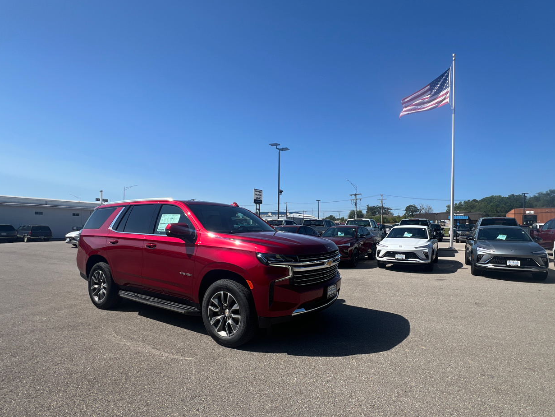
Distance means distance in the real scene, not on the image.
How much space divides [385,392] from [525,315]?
404cm

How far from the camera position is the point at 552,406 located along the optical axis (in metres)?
2.64

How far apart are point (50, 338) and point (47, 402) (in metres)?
1.96

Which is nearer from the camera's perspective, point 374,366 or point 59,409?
point 59,409

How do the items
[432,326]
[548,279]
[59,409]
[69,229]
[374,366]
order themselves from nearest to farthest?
1. [59,409]
2. [374,366]
3. [432,326]
4. [548,279]
5. [69,229]

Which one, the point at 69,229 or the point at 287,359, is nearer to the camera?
the point at 287,359

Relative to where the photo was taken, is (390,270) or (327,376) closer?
(327,376)

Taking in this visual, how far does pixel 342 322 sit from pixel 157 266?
2.99 meters

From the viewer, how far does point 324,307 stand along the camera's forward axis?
4398 mm

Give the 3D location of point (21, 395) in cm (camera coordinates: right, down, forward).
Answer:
(-237, 175, 315)

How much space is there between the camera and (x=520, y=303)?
20.0 ft

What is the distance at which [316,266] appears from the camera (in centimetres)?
437

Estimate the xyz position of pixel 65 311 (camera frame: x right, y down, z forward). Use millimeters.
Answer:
(-3752, 1865, 6085)

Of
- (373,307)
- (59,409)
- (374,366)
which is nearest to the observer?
(59,409)

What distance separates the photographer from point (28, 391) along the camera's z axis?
3.21 metres

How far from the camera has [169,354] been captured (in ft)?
13.3

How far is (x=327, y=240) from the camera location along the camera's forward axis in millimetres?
5179

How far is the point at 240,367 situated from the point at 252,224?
238 centimetres

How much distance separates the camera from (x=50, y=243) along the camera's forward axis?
96.4 feet

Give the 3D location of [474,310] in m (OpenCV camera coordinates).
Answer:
(3.58, 1.87, 5.66)

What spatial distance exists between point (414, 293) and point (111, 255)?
617cm

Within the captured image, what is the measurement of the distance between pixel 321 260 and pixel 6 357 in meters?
3.96

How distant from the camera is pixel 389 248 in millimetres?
10601
